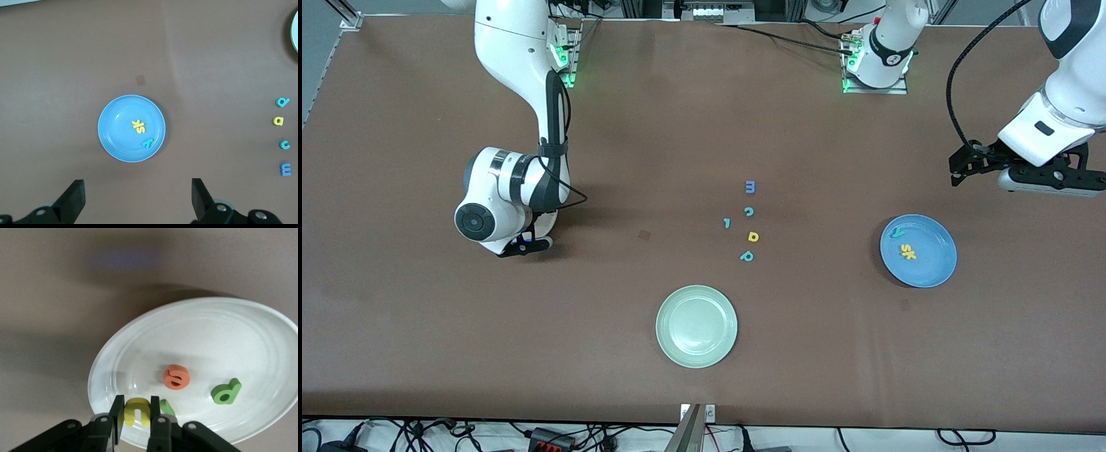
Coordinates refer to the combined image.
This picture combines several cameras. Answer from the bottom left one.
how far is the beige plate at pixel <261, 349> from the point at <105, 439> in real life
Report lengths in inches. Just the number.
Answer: 5.9
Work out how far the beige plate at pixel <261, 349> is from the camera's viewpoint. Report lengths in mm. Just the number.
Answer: 164
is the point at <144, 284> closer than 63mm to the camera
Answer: nope
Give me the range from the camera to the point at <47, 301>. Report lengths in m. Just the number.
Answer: 0.144
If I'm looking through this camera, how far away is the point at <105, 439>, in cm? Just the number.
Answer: 9.2
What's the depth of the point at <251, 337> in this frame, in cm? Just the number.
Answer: 15.7
